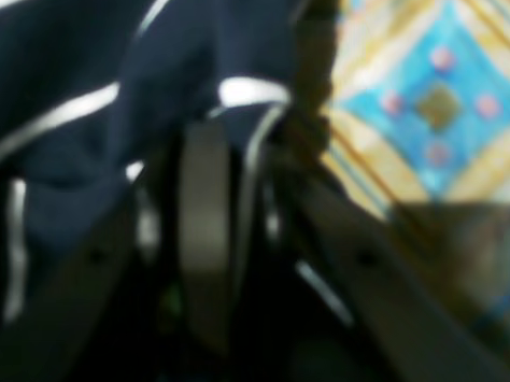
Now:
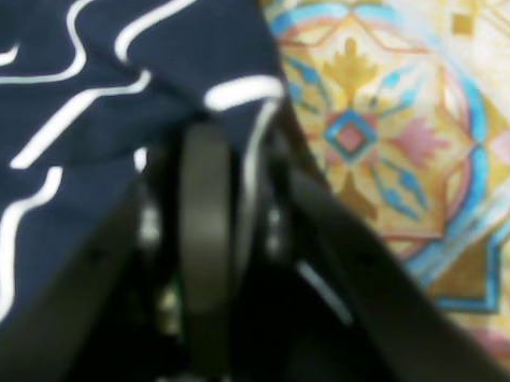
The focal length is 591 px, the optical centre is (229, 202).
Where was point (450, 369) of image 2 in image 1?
on the gripper
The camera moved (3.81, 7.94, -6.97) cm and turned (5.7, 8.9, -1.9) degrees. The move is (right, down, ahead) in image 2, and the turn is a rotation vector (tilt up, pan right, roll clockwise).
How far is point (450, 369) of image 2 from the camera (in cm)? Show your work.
Match in image 1: it moves with the camera, so can't triangulate
Estimated depth ≈ 6.3 cm
